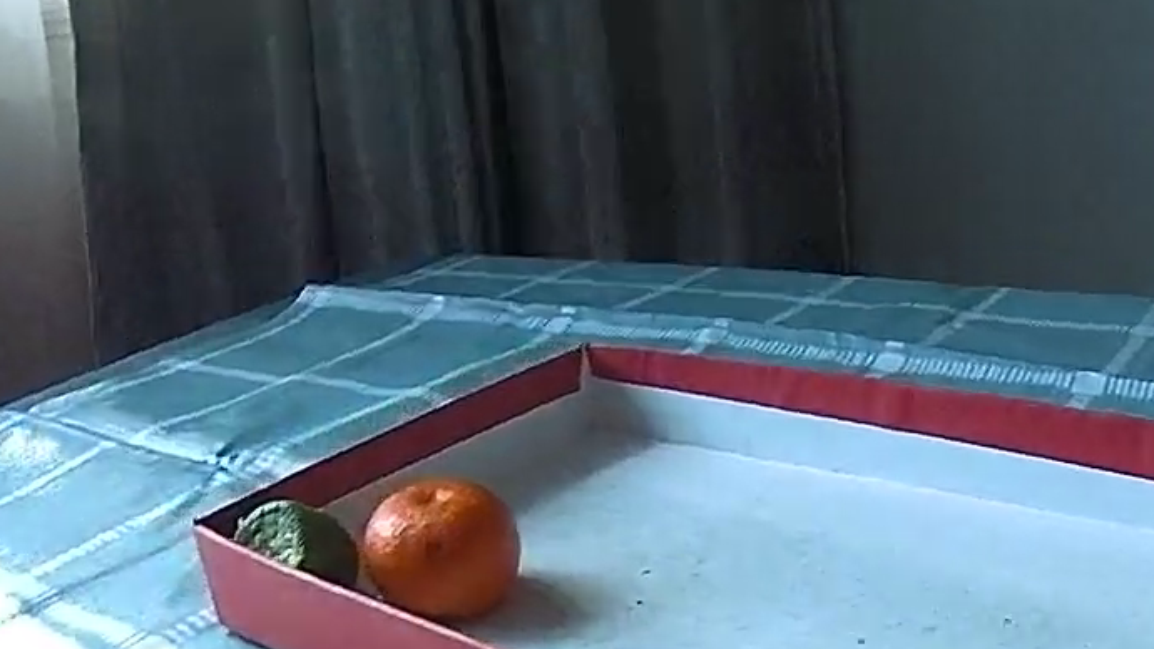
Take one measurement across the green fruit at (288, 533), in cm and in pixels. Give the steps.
Physical span ≈ 3.7 cm
Edge pixels: (241, 515), (357, 559)
Span in the image = √((357 − 241)² + (559 − 515)²) = 124 px
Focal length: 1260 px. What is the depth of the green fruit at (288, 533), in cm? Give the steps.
Distance from the camera = focal length × physical span / span in the image = 1260 × 3.7 / 124 = 37.6 cm
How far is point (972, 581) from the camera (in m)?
0.342
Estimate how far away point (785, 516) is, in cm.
39.4
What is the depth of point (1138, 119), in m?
1.110
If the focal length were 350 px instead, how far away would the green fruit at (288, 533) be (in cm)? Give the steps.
Distance from the camera = focal length × physical span / span in the image = 350 × 3.7 / 124 = 10.4 cm
